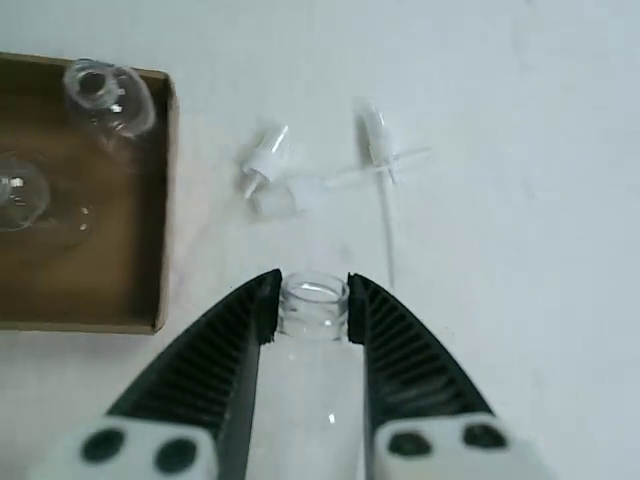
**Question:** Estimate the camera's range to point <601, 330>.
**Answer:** roughly 0.367 m

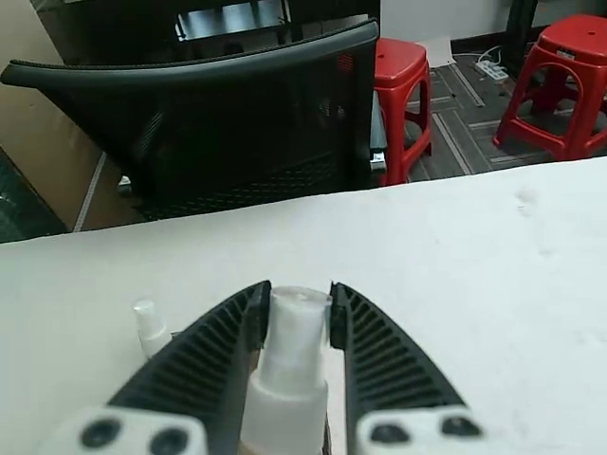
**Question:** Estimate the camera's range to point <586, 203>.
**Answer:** roughly 0.512 m

